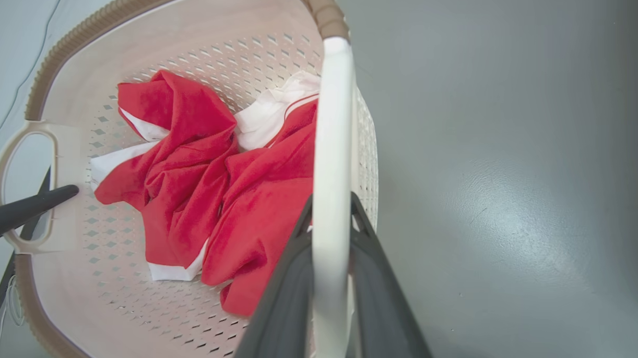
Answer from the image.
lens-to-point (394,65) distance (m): 0.215
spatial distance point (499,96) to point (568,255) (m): 0.117
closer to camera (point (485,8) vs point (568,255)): point (568,255)
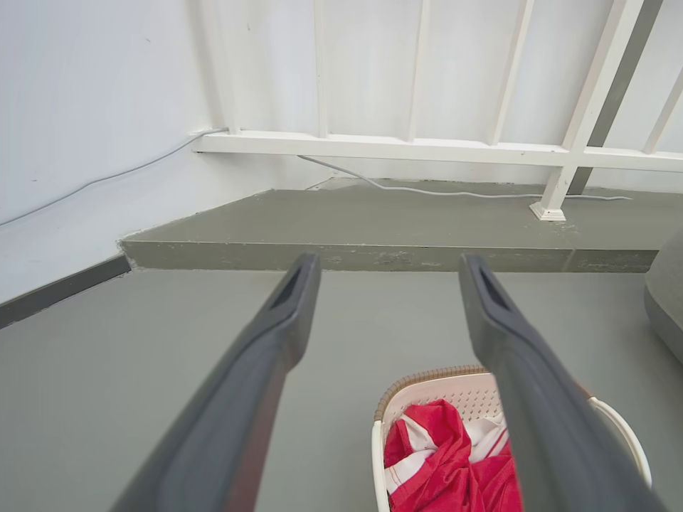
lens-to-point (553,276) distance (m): 0.789
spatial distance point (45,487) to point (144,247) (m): 0.450
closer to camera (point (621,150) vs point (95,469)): point (95,469)
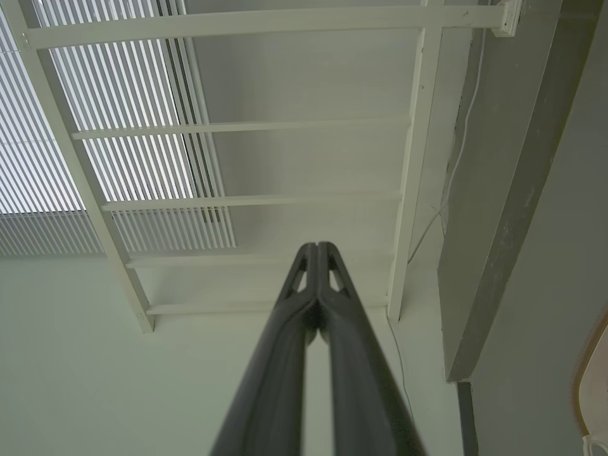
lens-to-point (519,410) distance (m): 0.752
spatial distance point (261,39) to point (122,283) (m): 0.852
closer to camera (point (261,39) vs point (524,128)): point (524,128)
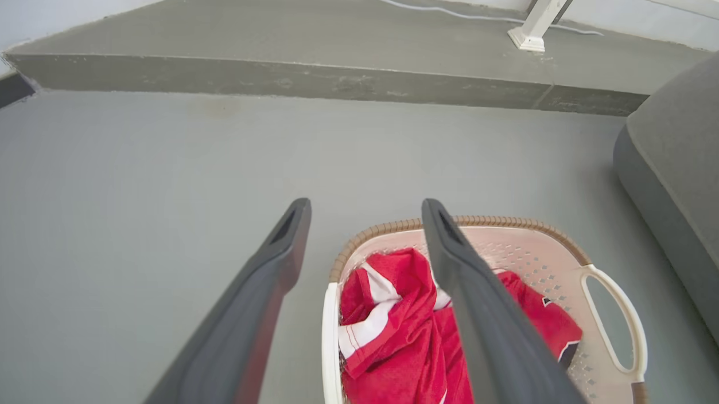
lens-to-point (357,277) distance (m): 0.311
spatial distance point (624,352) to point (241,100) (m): 0.741
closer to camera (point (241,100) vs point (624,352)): point (624,352)
